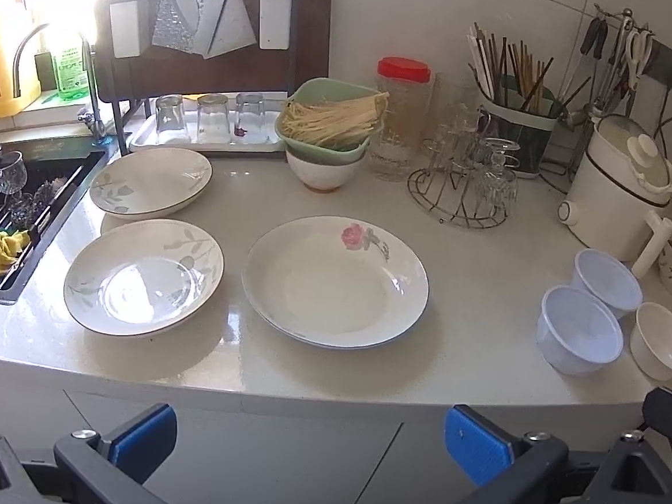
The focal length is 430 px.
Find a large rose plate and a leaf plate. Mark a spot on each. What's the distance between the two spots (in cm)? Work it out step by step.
Large rose plate: pixel (336, 281), depth: about 49.5 cm
Leaf plate: pixel (144, 284), depth: about 47.3 cm
Difference in the image plane: about 22.1 cm
Depth difference = 49.5 - 47.3 = 2.2 cm
Total distance = sqrt(difference in the image plane^2 + depth difference^2) = sqrt(22.1^2 + 2.2^2) = 22.2 cm
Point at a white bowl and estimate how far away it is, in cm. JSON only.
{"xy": [662, 340], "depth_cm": 45.9}
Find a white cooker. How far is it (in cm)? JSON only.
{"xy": [622, 188], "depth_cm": 50.2}
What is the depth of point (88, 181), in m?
0.619
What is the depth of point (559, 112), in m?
0.628
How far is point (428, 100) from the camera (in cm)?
61.8
